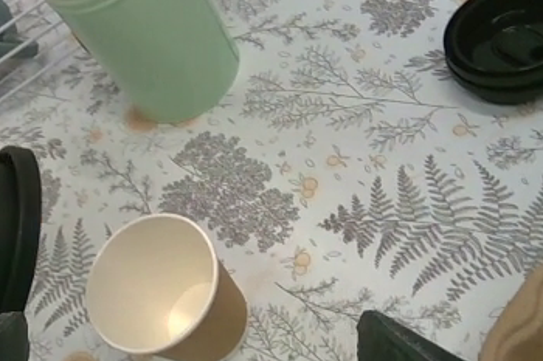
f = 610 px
If the image were mistakenly rotated 180 degrees, which side of centre would the black lid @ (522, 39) land on, right or left?
left
On a round trip from its current spot to the black lid and back, does the gripper's return leg head left in the camera view?
yes
Reading the photo as a north-up map, which of the paper cup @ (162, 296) or the black lid would you reach first when walking in from its southern edge?
the paper cup
A scan reads the image's pixels row by row starting from the bottom. Which does it reach first, the black lid or the paper cup?
the paper cup
